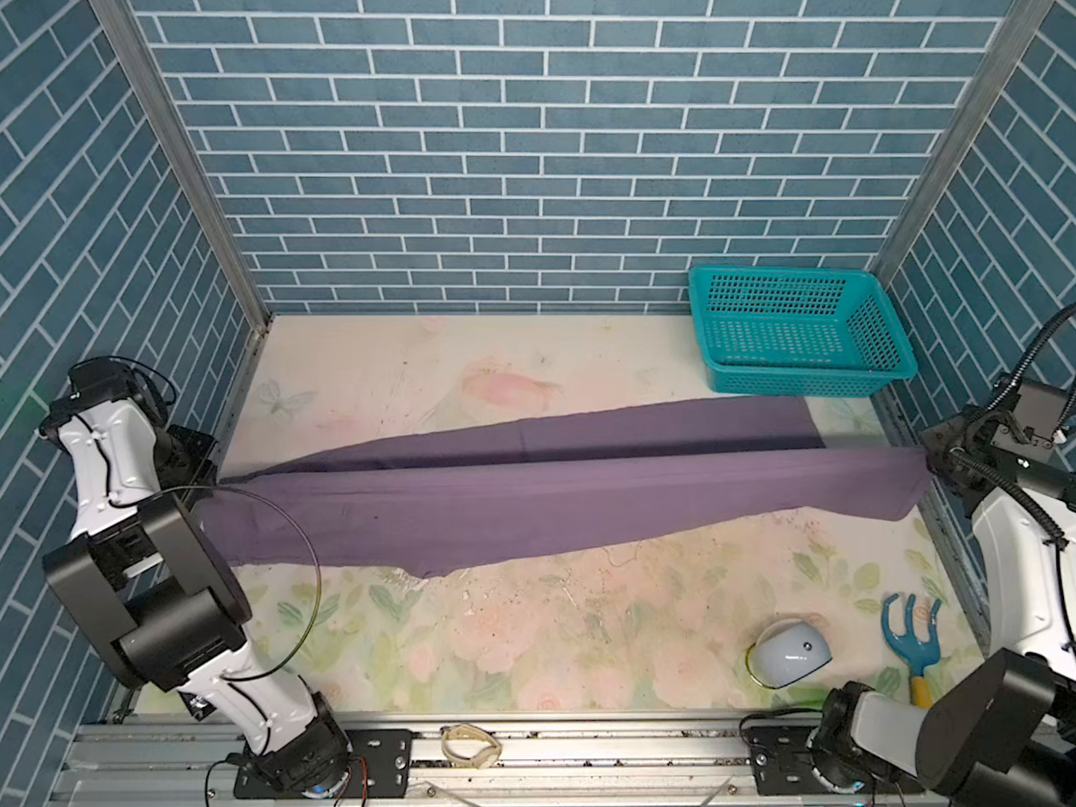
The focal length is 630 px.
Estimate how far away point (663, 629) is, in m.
0.860
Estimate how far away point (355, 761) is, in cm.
74.8
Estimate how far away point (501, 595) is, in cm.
88.6
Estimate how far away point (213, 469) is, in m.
0.790
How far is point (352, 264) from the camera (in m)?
1.184
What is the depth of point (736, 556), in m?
0.926
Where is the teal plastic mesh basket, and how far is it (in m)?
(756, 331), 1.225 m
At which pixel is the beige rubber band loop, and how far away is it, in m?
(485, 751), 0.752 m
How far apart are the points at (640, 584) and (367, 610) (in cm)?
38.5
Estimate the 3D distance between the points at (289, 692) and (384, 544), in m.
0.298
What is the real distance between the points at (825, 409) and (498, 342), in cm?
60.6
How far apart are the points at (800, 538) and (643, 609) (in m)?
0.277
